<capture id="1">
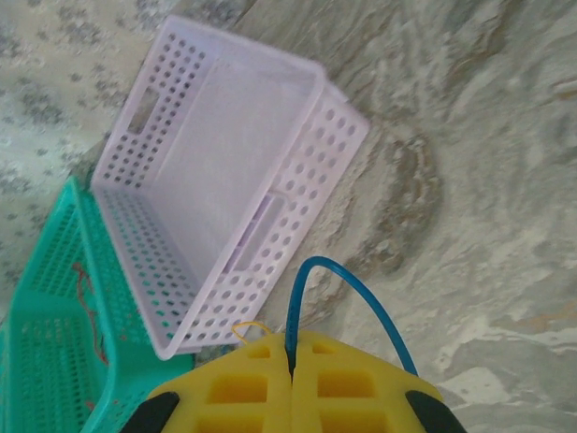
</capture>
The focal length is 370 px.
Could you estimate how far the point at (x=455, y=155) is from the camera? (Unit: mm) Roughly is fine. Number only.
251
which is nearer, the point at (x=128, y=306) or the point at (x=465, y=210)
point at (x=465, y=210)
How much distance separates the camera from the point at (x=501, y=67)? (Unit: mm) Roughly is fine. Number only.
243
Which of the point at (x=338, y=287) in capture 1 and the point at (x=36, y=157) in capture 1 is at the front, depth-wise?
point at (x=338, y=287) in capture 1
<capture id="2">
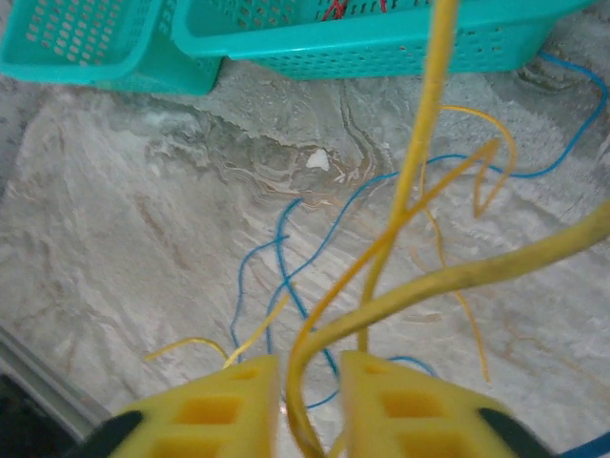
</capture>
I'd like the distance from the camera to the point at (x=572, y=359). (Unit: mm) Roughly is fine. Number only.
208
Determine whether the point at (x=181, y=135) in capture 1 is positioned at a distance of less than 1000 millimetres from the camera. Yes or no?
Yes.
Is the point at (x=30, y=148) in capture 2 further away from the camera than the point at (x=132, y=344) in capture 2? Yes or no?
Yes.
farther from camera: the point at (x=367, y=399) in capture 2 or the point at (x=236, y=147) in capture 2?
point at (x=236, y=147) in capture 2
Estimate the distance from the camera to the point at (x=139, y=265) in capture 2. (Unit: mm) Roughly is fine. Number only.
392
